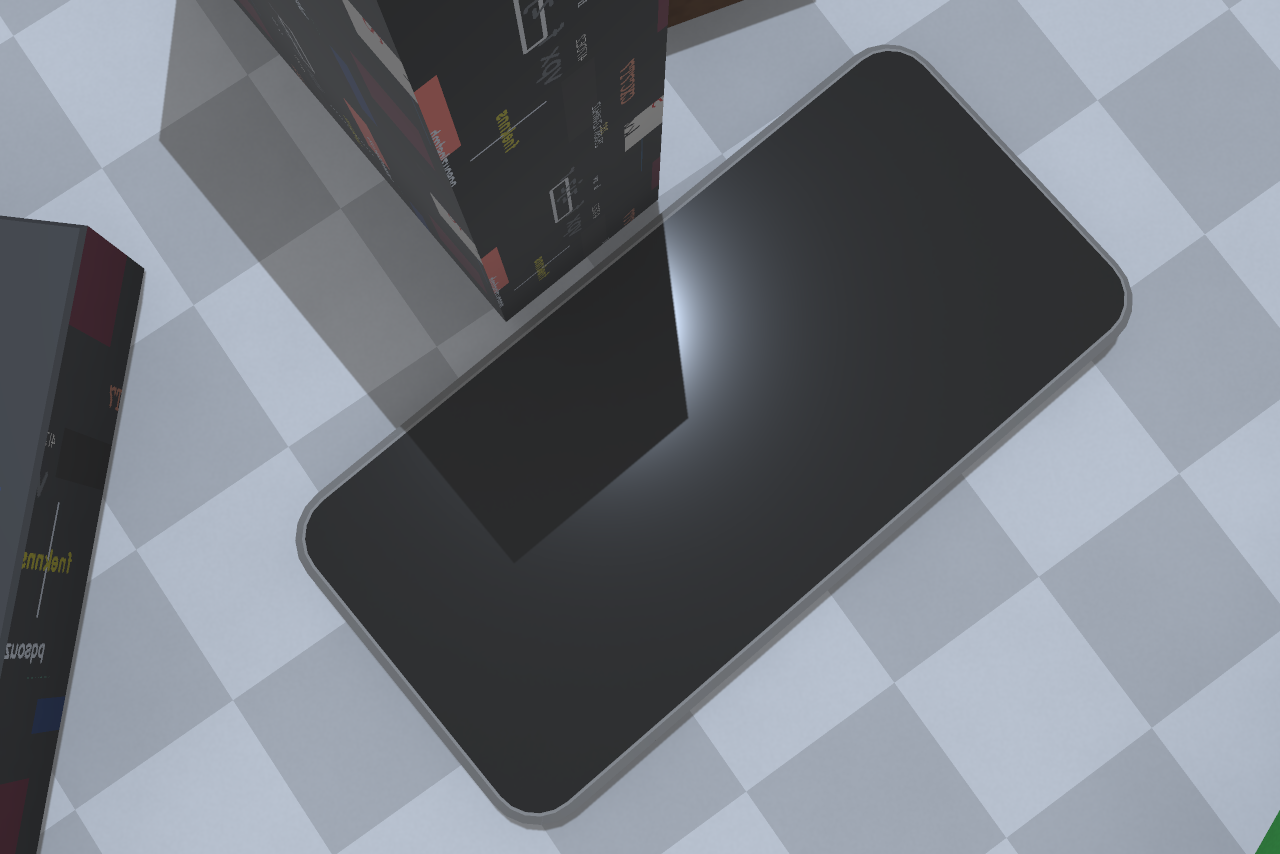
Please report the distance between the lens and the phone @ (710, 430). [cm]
about 22.2 centimetres
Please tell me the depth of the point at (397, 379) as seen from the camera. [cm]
about 23.2 centimetres
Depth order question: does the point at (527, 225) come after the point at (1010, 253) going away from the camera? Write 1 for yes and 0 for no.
0
